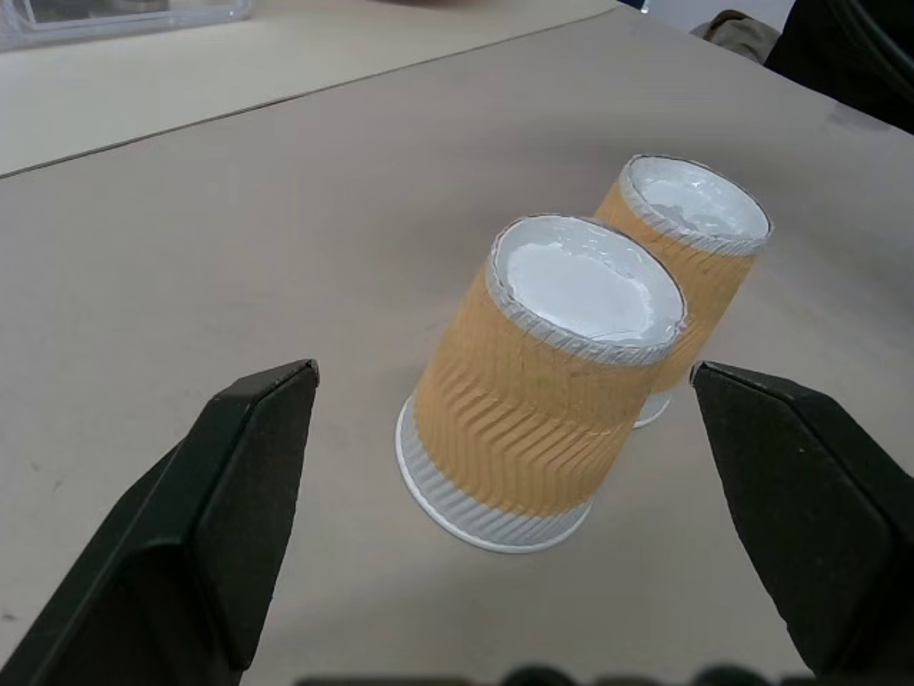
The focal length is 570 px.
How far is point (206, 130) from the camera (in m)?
0.29
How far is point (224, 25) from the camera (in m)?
0.38
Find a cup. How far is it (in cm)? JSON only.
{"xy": [516, 422], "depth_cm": 14.2}
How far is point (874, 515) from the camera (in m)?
0.06
